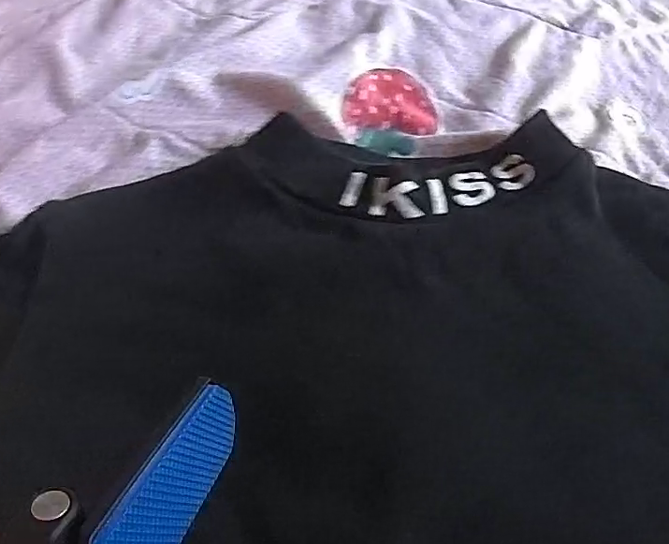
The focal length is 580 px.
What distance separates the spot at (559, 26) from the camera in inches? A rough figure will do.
14

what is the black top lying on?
a pale, patterned cloth or bedsheet

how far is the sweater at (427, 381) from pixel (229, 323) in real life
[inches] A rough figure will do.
3

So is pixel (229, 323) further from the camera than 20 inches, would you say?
no

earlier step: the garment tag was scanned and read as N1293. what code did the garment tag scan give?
the garment tag scan gave N1293.

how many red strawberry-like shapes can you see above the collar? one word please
one

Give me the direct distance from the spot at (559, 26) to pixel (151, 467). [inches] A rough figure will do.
16

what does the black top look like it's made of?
soft knit fabric

